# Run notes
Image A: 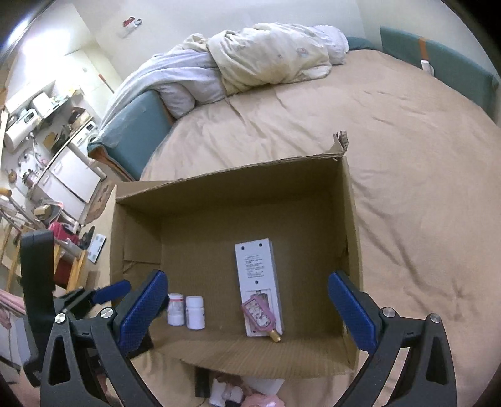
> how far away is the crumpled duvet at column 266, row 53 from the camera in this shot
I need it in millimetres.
~560 mm
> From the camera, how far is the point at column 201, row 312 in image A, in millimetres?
~237 mm
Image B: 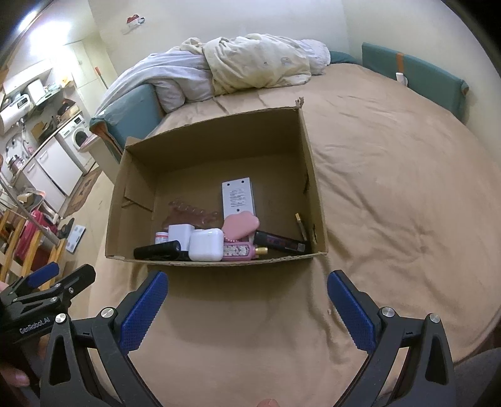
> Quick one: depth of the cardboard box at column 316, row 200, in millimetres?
~193 mm
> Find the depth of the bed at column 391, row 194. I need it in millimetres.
~273 mm
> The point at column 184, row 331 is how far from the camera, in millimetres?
~218 mm
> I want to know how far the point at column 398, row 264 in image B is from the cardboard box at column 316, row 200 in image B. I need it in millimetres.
~164 mm
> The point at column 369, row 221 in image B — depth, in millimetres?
~259 mm
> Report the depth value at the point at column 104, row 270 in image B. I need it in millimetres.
~308 mm
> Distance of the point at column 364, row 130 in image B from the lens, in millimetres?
~406 mm
